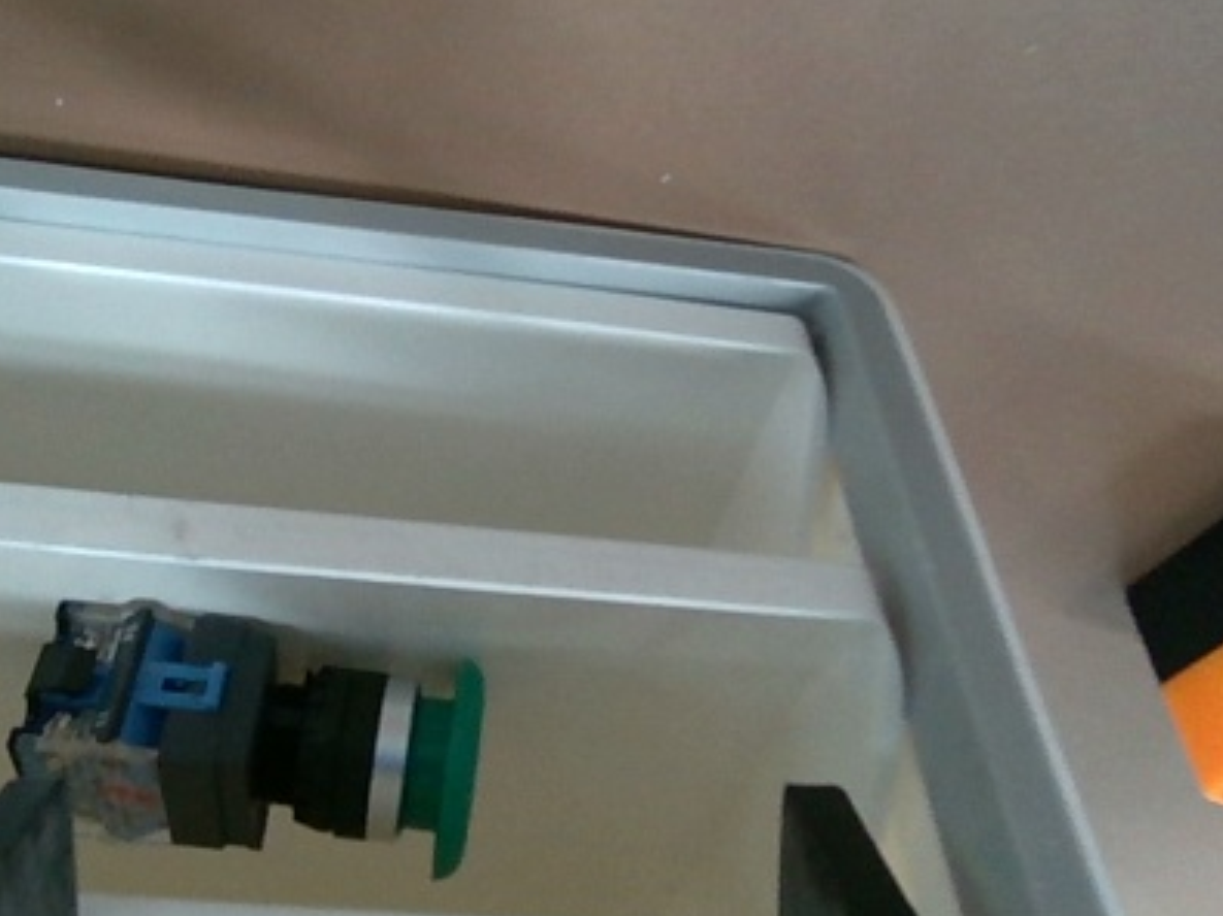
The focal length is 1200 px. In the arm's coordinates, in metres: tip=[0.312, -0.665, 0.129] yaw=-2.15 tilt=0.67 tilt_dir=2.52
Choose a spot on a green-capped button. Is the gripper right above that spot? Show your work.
Green-capped button: at (435, 762)
Where the gripper would land: (426, 850)
Offset right in the picture ~ -0.002 m
Offset up in the picture ~ -0.028 m (measured parallel to the ground, though from here the point appears above the landing spot)
Picture right, in the arm's axes = (cos(yaw), sin(yaw)) = (cos(-2.15), sin(-2.15)) = (-0.547, -0.837)
Picture up, in the arm's axes = (-sin(yaw), cos(yaw)) = (0.837, -0.547)
Move = offset right * picture right + offset up * picture up = -0.002 * (-0.547, -0.837) + (-0.028) * (0.837, -0.547) = (-0.022, 0.017) m
New position = tip + move = (0.312, -0.665) + (-0.022, 0.017) = (0.290, -0.648) m
Distance to move = sqrt((-0.022)**2 + 0.017**2) = 0.028 m
Lined up (within 0.02 m)? 0.028 >= 0.02, so no
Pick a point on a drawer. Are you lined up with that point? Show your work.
Drawer: at (911, 543)
Where the gripper would land: (426, 850)
Offset right in the picture ~ 0.082 m
Offset up in the picture ~ -0.008 m (measured parallel to the ground, though from here the point appears above the landing spot)
Picture right, in the arm's axes = (cos(yaw), sin(yaw)) = (cos(-2.15), sin(-2.15)) = (-0.547, -0.837)
Picture up, in the arm's axes = (-sin(yaw), cos(yaw)) = (0.837, -0.547)
Move = offset right * picture right + offset up * picture up = 0.082 * (-0.547, -0.837) + (-0.008) * (0.837, -0.547) = (-0.052, -0.064) m
New position = tip + move = (0.312, -0.665) + (-0.052, -0.064) = (0.260, -0.729) m
Distance to move = sqrt((-0.052)**2 + (-0.064)**2) = 0.082 m
Lined up (within 0.02 m)? 0.082 >= 0.02, so no
